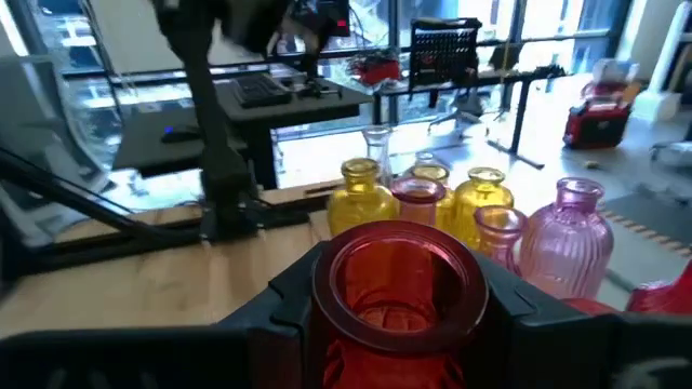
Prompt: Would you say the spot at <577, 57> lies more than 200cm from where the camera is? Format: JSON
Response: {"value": true}

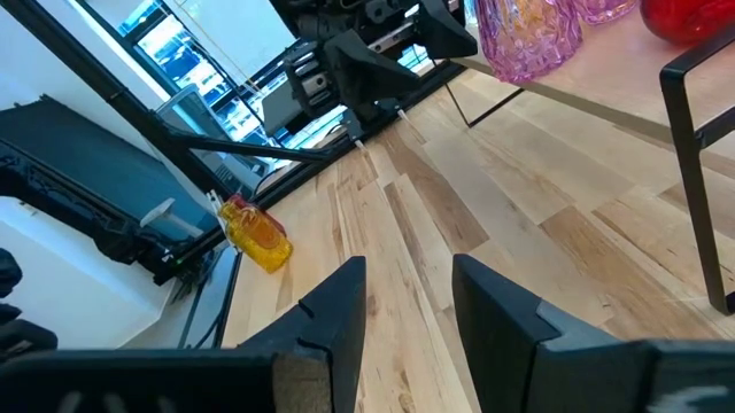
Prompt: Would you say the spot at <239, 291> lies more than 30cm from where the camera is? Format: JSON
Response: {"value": true}

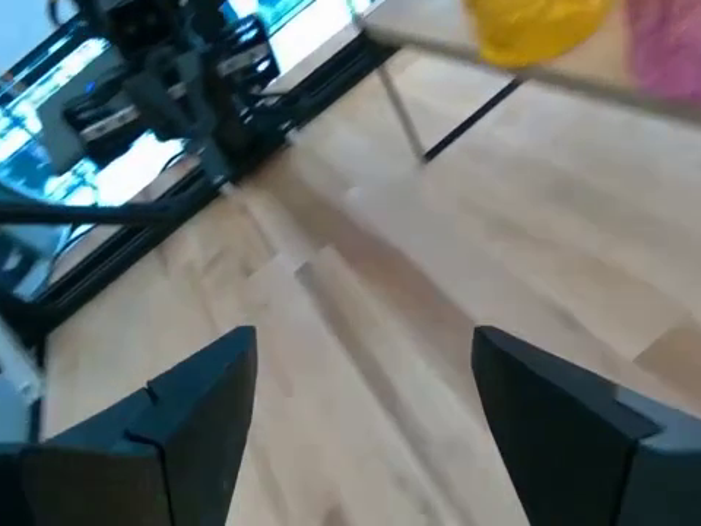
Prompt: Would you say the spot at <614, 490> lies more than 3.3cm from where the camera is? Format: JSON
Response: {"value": true}

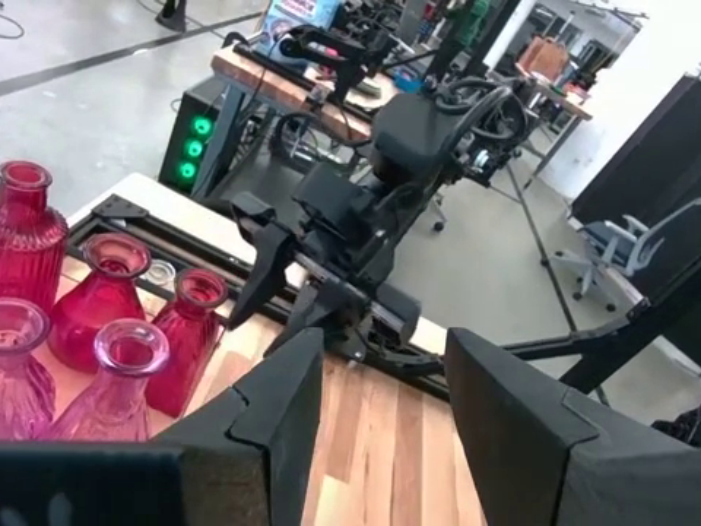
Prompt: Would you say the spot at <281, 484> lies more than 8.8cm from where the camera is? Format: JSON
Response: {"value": false}

